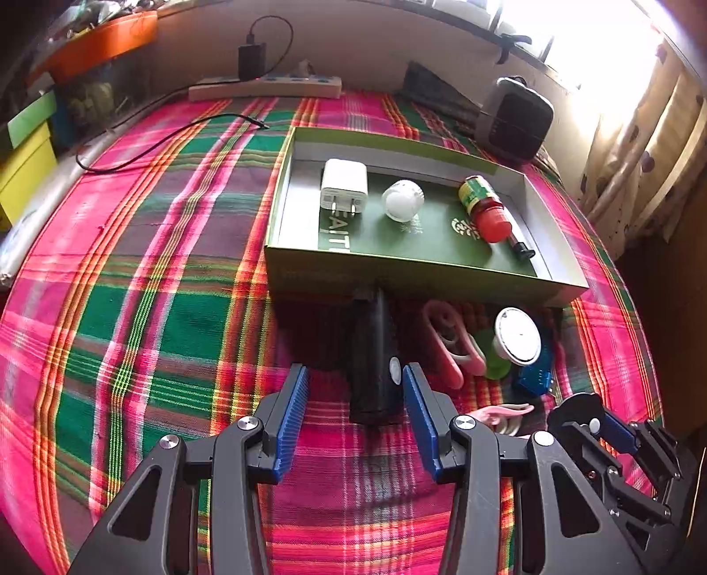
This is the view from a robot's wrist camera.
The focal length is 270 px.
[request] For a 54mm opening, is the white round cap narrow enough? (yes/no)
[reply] Yes.
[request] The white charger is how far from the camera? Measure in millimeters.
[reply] 174mm.
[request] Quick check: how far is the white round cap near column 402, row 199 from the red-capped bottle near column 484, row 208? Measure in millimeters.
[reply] 72mm.
